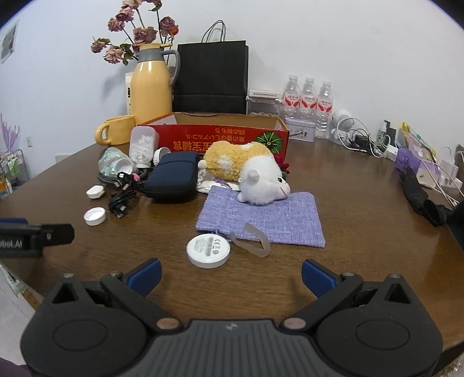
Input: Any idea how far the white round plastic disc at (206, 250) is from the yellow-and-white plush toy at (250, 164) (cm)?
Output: approximately 13.3 centimetres
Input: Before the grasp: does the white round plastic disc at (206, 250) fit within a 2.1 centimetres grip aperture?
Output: nope
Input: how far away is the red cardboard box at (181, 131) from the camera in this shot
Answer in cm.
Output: approximately 42.1 centimetres
